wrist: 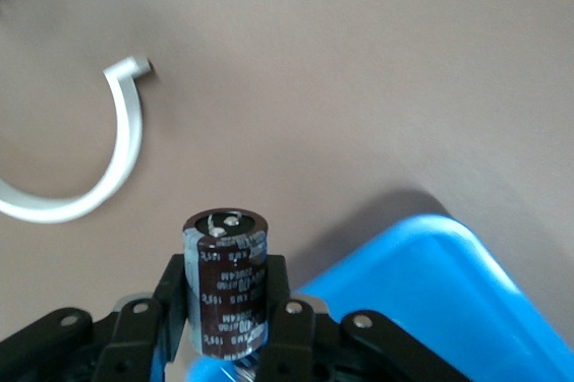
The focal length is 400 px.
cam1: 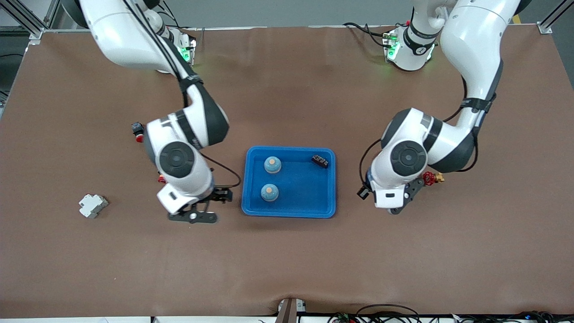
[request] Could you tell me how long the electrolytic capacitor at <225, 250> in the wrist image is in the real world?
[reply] 5.1 cm.
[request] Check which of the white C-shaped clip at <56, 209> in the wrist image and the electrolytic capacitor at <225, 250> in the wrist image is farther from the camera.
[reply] The white C-shaped clip.
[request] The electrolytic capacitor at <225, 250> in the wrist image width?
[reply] 2.6 cm.
